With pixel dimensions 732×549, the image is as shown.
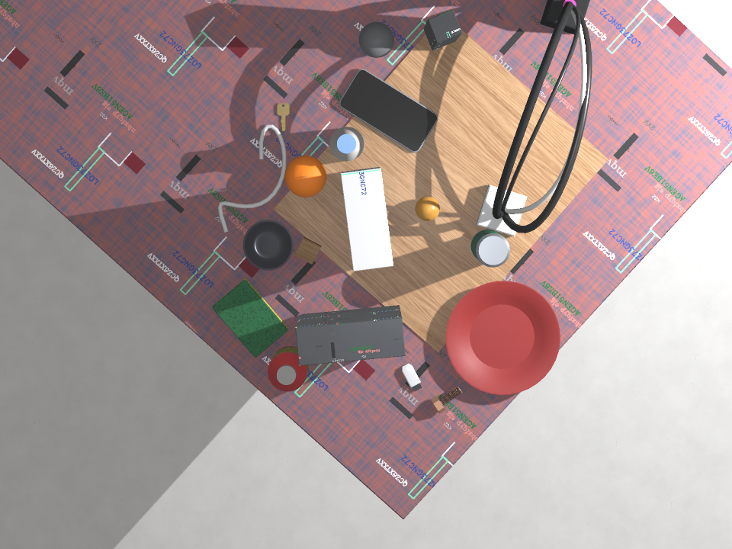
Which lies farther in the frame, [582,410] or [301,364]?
[582,410]

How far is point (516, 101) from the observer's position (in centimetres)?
279.7

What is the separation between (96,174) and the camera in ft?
9.212

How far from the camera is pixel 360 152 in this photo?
270.8 cm

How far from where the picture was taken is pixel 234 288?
279.4cm

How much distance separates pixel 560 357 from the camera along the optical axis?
3725mm

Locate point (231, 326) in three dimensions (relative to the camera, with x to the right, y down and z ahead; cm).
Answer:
(-21.7, 8.4, 279.9)

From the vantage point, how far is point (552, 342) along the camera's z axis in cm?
280.6

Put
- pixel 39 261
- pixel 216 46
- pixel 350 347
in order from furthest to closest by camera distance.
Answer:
pixel 39 261
pixel 216 46
pixel 350 347

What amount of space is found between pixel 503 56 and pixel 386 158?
0.250 metres

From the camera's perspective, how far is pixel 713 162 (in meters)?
2.807

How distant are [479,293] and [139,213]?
56.5cm

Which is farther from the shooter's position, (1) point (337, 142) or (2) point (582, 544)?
(2) point (582, 544)

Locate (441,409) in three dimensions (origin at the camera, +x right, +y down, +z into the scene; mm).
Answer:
(123, 219, 2813)

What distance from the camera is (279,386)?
273.1 centimetres

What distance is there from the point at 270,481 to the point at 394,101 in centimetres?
122.6

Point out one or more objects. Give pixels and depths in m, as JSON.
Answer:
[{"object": "bowl", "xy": [268, 245], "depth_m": 2.812}, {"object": "box", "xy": [367, 219], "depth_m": 2.597}]

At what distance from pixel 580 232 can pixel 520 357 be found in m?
0.224
